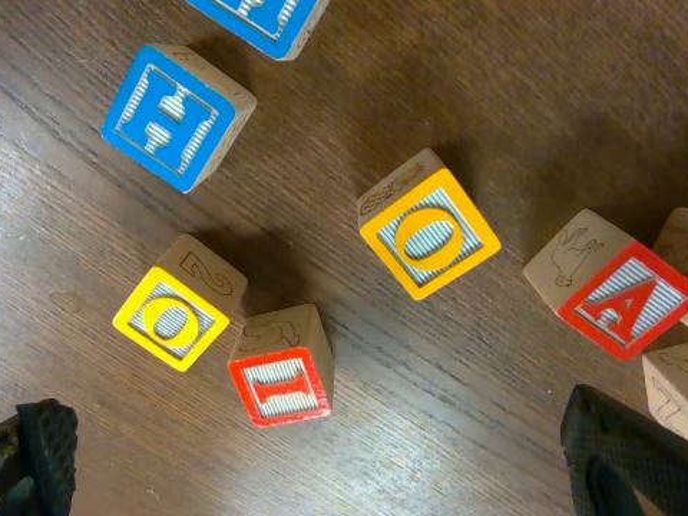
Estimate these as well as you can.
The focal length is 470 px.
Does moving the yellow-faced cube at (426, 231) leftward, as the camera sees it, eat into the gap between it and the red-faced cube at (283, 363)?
yes
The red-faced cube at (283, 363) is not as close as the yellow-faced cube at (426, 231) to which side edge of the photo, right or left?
right
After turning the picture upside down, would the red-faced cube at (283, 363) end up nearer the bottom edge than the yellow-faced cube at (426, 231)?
no
